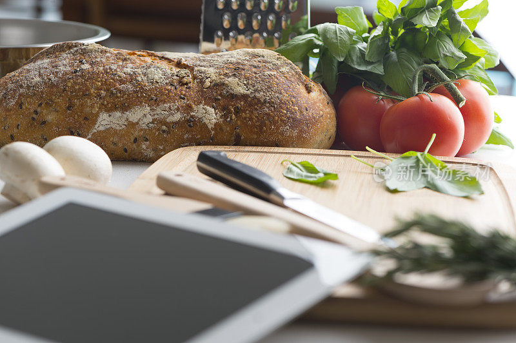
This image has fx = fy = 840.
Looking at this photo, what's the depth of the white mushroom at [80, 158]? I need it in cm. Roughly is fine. 62 centimetres
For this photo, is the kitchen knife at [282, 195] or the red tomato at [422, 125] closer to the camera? The kitchen knife
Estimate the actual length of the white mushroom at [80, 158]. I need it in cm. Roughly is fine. 5 centimetres
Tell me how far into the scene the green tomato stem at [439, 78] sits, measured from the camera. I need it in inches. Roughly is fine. 29 inches
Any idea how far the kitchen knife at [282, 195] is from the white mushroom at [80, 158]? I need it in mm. 153 millimetres
